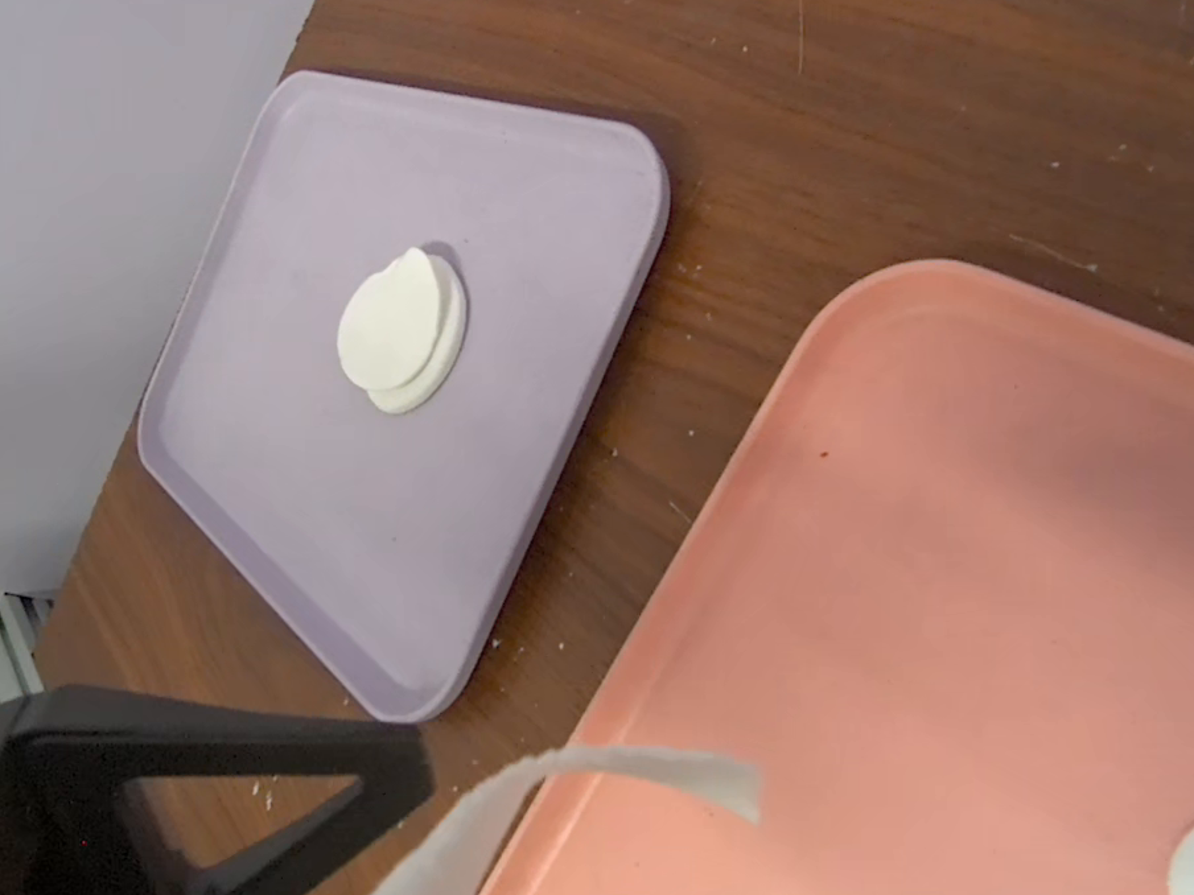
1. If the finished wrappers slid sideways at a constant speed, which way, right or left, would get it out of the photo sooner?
left
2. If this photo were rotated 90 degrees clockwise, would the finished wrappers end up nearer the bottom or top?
top
